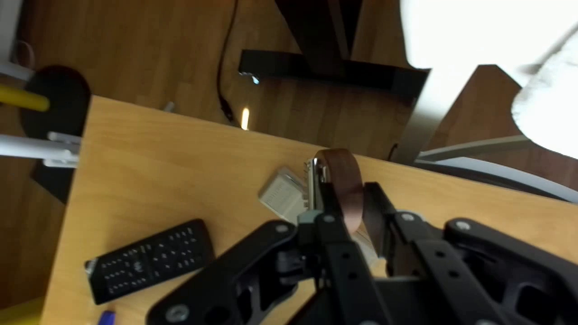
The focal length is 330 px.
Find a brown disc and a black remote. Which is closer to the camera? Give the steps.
Brown disc: at (337, 160), depth: about 18.2 cm
Black remote: at (169, 254), depth: about 37.6 cm
Compare the depths: 18.2 < 37.6
Answer: brown disc
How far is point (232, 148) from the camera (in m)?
0.398
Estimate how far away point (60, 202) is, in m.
1.425
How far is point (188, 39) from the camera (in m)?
1.277
